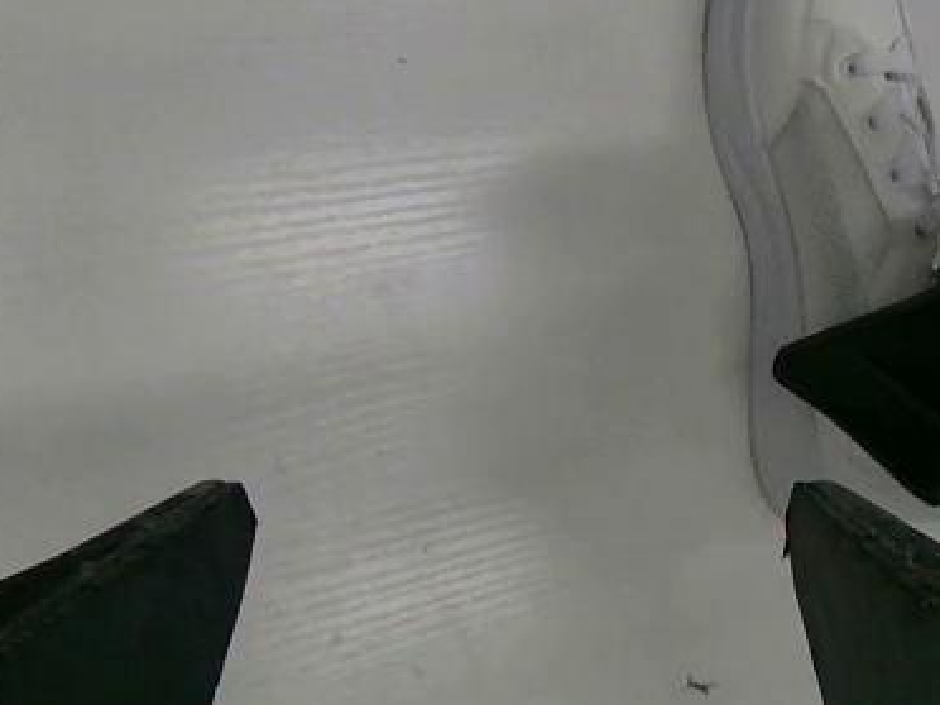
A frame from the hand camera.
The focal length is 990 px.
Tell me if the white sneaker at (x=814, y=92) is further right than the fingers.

Yes.

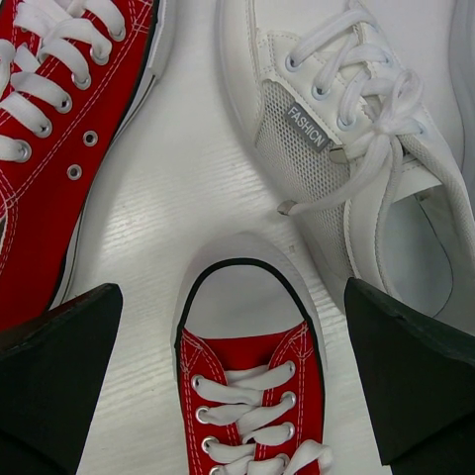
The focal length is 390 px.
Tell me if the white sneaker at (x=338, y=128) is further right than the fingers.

Yes.

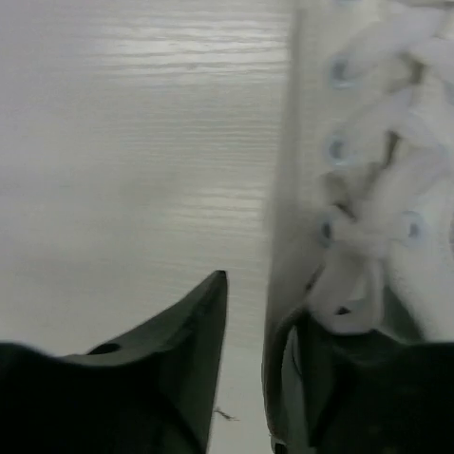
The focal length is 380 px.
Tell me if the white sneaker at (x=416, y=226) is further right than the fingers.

Yes.

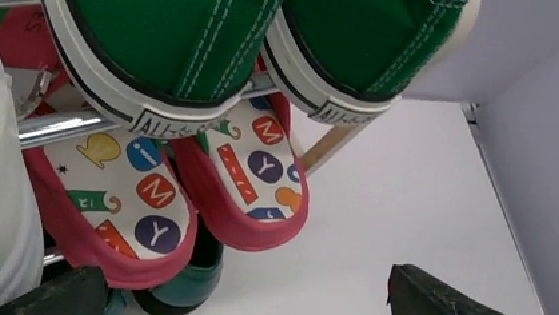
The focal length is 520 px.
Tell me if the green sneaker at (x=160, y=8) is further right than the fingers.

No.

